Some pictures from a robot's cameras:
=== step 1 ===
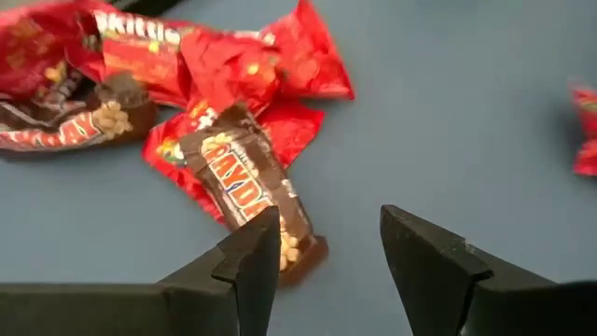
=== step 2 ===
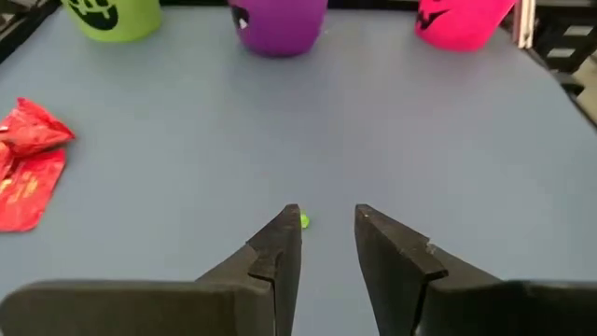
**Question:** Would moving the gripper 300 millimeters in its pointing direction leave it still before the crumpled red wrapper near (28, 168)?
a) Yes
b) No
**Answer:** b

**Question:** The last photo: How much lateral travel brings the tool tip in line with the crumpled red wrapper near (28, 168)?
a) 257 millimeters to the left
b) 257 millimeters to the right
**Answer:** a

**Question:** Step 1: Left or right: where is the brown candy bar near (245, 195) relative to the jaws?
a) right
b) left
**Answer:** b

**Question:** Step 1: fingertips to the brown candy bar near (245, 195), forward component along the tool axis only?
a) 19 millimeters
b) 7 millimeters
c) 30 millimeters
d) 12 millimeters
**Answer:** c

